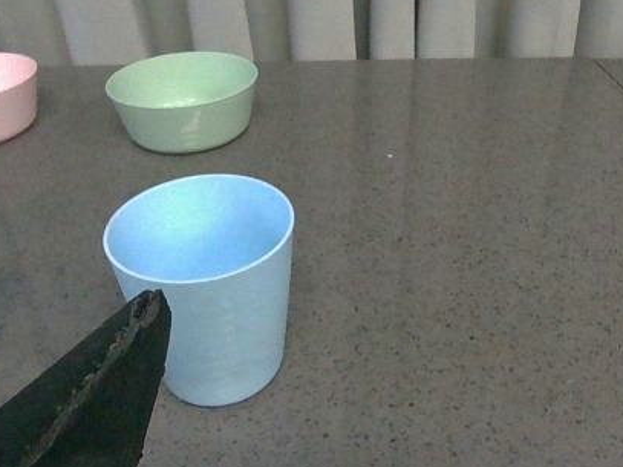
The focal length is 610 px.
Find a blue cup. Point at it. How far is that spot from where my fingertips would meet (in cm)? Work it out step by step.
Where the fingertips would meet: at (395, 302), depth ≈ 10.0 cm
Blue cup: at (205, 241), depth ≈ 29.0 cm
Forward = object depth - fingertip depth = 29.0 - 10.0 = 19.0 cm
Right of the fingertips ≈ -7.5 cm
Down from the fingertips ≈ 1.4 cm
Total distance = sqrt(forward^2 + right^2 + down^2) = sqrt(19.0^2 + (-7.5)^2 + 1.4^2) = 20.5 cm
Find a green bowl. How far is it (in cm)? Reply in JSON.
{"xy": [155, 92], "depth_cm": 52.7}
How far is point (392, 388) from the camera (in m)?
0.279
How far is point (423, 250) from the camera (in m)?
0.366
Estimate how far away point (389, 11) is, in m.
0.623
